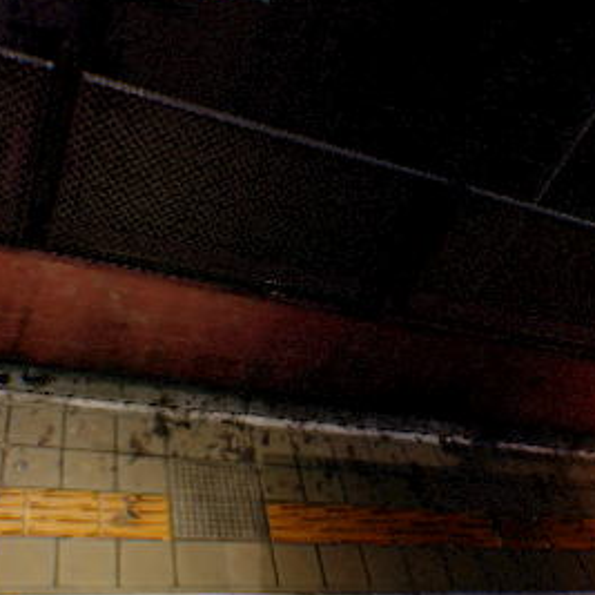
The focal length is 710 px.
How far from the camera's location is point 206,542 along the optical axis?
15.1 feet

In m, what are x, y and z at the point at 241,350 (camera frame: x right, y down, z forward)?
(-0.42, 0.43, 5.49)

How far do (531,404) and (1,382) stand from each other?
4612 millimetres

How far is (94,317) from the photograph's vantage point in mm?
5023

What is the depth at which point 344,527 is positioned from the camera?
5.10m

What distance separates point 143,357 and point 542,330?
3289 millimetres

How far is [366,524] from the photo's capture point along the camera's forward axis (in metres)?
5.21

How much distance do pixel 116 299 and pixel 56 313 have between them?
41 cm

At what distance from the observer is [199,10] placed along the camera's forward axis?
14836mm

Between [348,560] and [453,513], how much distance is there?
115 cm

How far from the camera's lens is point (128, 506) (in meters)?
4.60

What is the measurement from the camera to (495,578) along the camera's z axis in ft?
17.3

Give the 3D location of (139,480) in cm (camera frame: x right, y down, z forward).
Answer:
(-106, 125, 481)

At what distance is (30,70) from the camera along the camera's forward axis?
3872 millimetres

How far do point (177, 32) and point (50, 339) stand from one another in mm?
11465

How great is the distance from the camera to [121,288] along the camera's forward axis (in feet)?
16.1

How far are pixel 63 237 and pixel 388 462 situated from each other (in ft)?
10.1

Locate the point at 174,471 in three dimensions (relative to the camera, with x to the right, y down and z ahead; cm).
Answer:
(-85, 123, 497)
